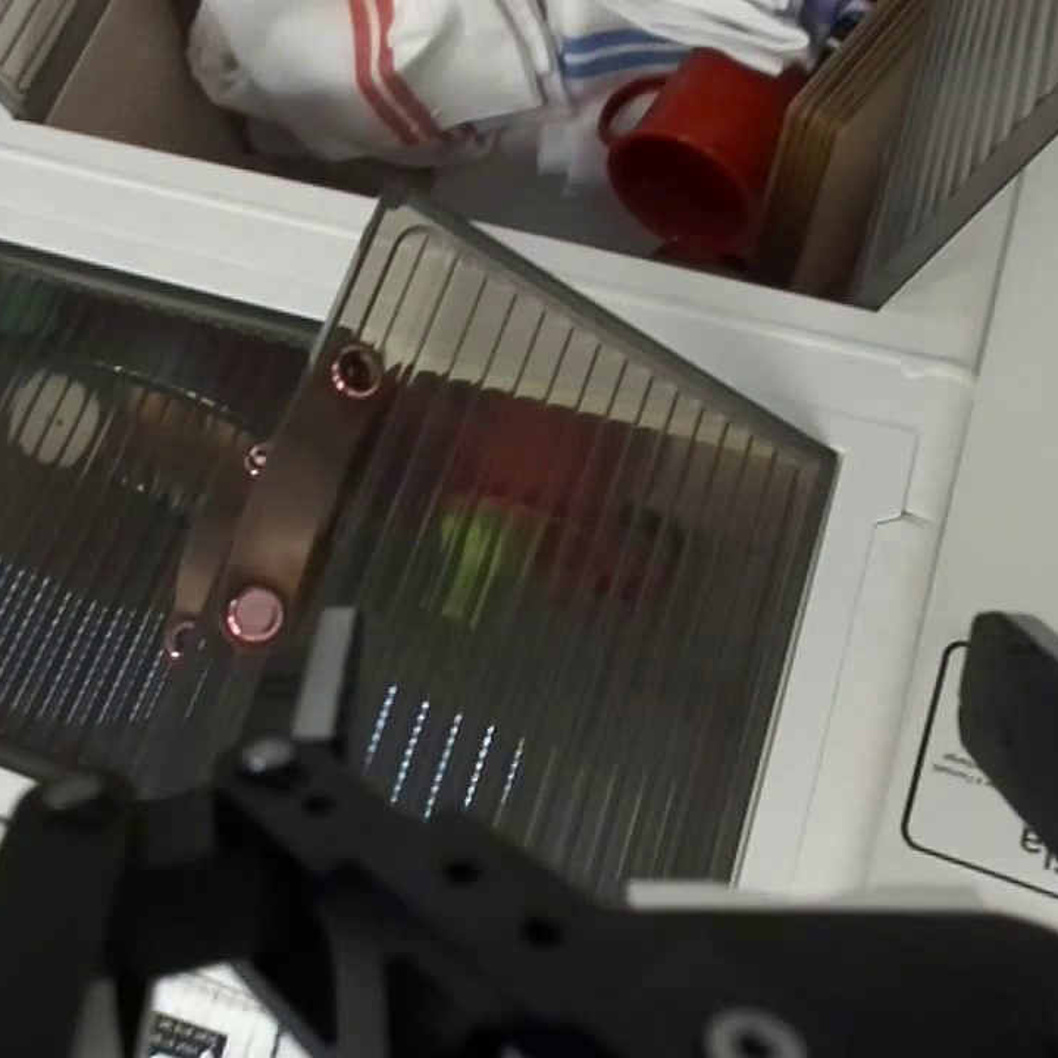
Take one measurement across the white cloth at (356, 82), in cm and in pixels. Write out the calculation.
Physical size: about 21.3 cm
Opposite edges: (200, 82), (557, 82)
Size in the image = 557 - 200 = 357 px
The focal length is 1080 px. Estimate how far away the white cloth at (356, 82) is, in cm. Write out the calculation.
Depth = focal length * physical size / size in the image = 1080 * 21.3 / 357 = 64.4 cm
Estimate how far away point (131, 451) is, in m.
0.431
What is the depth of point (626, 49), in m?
0.570
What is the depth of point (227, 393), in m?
0.433
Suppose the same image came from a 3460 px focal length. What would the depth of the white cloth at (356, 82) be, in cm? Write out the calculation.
Depth = focal length * physical size / size in the image = 3460 * 21.3 / 357 = 206.4 cm
